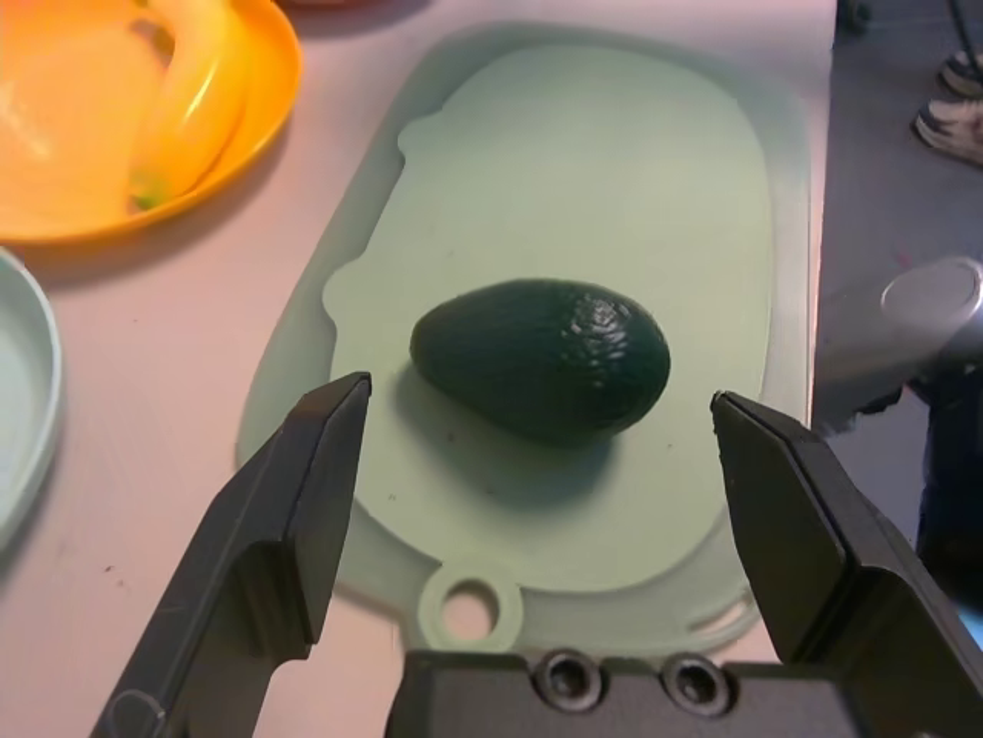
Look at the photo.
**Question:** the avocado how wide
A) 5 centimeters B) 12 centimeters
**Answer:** A) 5 centimeters

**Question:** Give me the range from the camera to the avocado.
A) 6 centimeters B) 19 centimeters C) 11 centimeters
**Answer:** B) 19 centimeters

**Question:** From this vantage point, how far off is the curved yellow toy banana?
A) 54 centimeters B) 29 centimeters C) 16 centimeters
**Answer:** B) 29 centimeters

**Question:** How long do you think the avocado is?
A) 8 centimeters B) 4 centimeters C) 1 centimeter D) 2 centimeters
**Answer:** A) 8 centimeters

